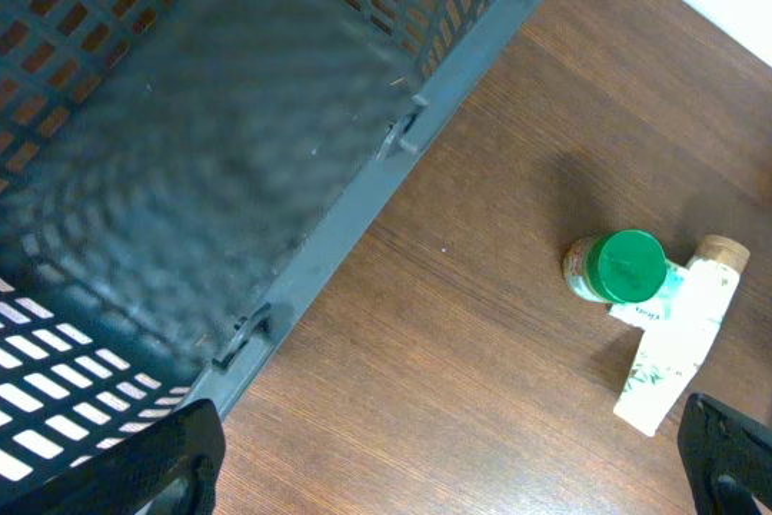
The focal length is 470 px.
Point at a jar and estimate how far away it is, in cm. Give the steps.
Location: (614, 266)
Edge pixels: (563, 266), (666, 266)
Size in the image = 666 − 563 = 103 px
Physical size ≈ 9.5 cm
Depth = focal length × physical size ÷ size in the image = 470 × 9.5 ÷ 103 = 43.3 cm
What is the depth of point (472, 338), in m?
0.466
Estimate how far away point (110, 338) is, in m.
0.386
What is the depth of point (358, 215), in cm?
19.0
